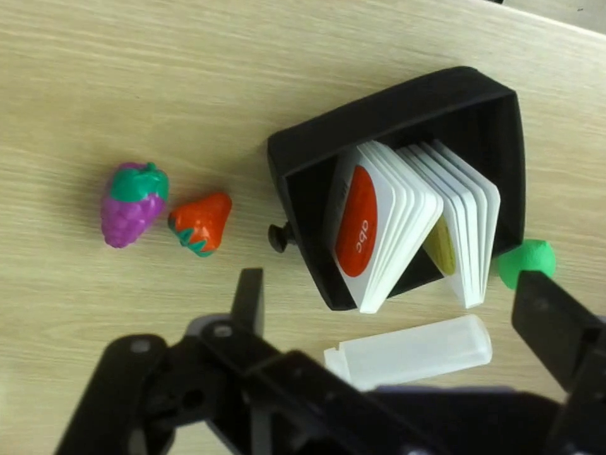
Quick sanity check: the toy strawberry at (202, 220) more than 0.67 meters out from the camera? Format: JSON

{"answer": false}

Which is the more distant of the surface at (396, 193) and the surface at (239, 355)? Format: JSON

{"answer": "surface at (396, 193)"}

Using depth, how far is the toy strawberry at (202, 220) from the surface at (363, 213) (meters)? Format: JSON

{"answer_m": 0.121}

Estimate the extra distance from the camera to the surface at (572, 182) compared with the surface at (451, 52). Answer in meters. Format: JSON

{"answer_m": 0.085}

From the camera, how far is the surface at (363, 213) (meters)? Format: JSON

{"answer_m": 0.311}

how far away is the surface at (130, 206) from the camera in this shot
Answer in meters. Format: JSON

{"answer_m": 0.318}

